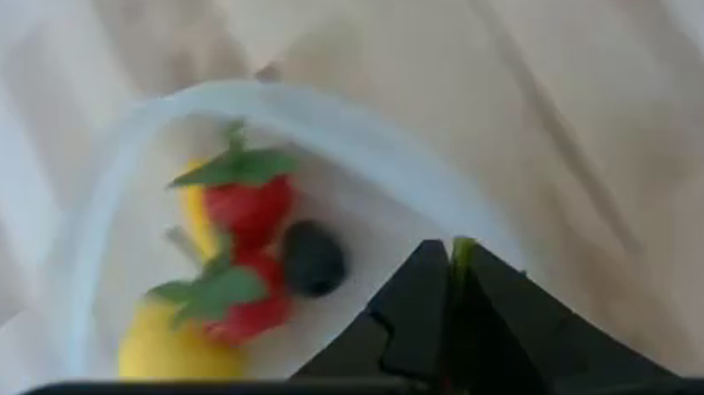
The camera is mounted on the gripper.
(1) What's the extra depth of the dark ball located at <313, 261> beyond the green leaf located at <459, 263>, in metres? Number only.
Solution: 0.092
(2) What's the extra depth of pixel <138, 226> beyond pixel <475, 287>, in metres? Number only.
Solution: 0.172
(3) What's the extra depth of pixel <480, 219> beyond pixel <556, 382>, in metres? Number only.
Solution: 0.124
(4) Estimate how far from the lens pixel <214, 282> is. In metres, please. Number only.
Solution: 0.188
